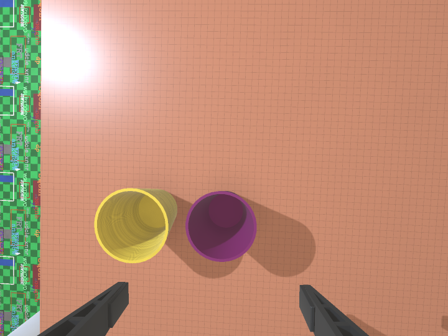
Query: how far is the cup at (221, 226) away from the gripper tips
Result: Approximately 0.219 m.
